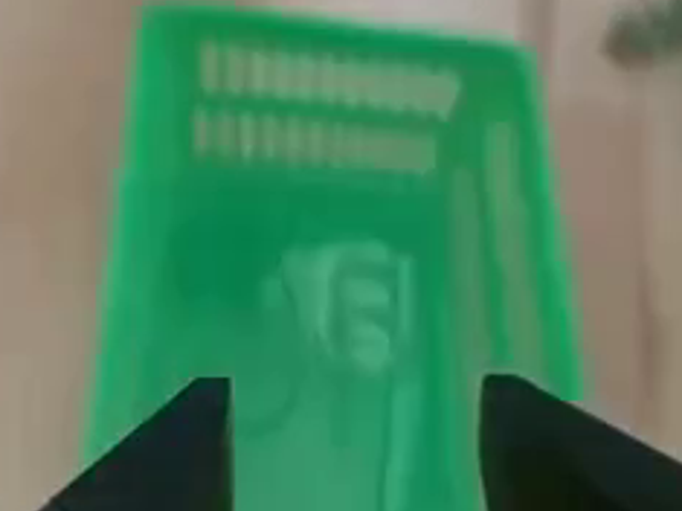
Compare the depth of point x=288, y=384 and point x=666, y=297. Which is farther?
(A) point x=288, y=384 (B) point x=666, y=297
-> B
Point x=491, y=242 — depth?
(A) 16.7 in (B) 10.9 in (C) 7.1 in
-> B
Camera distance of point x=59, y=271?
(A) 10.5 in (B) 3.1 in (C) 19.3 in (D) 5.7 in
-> A
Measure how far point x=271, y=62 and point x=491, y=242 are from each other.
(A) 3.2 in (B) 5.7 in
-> A
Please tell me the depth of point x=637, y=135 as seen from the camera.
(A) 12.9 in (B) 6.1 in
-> A
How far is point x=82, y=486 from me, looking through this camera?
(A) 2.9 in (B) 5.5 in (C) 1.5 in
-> A
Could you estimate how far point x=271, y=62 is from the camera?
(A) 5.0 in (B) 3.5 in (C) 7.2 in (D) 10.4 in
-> D
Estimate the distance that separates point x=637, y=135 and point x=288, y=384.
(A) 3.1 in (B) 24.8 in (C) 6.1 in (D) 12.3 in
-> C
